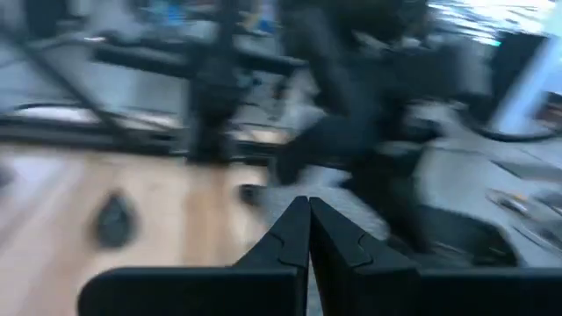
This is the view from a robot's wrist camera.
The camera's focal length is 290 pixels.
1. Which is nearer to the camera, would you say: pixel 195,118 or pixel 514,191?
pixel 195,118
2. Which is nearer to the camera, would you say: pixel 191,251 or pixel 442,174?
pixel 191,251
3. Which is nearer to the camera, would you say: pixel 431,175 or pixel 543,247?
pixel 543,247
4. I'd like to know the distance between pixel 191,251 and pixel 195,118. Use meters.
0.25
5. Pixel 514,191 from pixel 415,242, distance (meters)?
3.57
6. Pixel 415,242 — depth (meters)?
0.21
